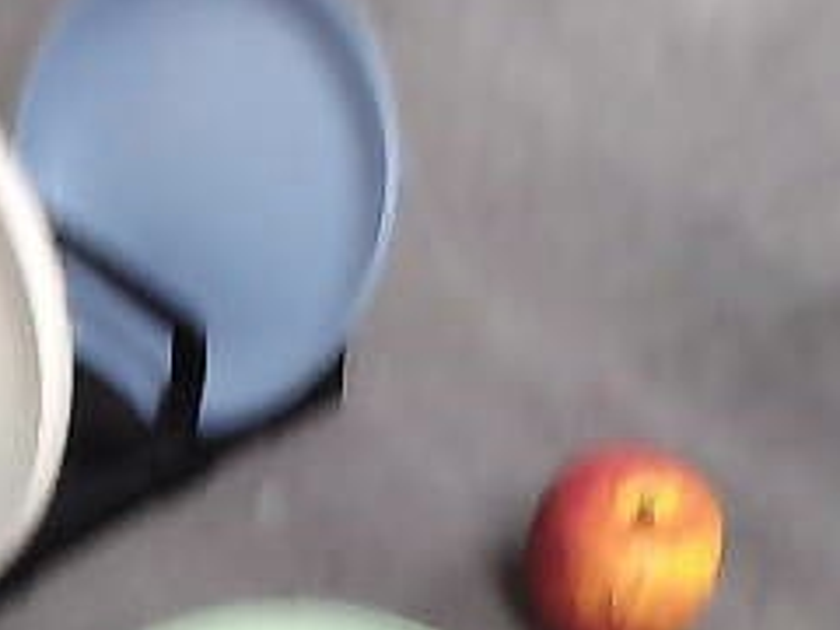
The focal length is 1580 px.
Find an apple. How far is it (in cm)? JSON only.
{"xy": [628, 530], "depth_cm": 55.5}
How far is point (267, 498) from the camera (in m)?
0.639
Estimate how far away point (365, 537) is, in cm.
62.7
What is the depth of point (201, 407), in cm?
61.8
